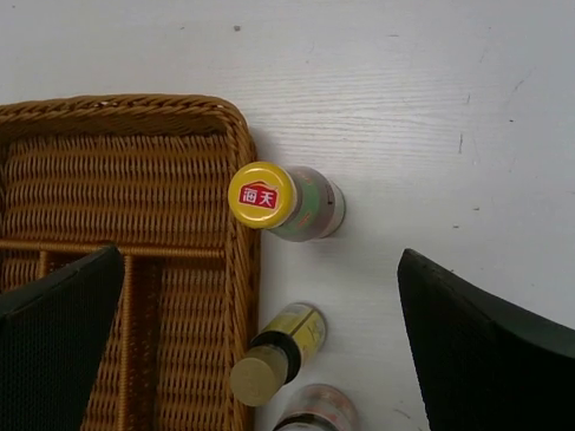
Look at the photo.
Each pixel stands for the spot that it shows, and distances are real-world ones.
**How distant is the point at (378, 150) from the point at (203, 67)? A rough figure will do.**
0.18 metres

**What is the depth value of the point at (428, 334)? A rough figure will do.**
0.12 metres

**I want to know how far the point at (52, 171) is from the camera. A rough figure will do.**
0.46 metres

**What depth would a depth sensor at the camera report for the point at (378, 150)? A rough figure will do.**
0.40 metres

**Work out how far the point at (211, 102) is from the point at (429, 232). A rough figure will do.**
0.21 metres

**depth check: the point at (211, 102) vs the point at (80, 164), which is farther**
the point at (80, 164)

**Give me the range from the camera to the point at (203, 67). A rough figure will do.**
0.44 metres

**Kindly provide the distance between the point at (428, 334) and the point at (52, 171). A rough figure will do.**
0.44 metres

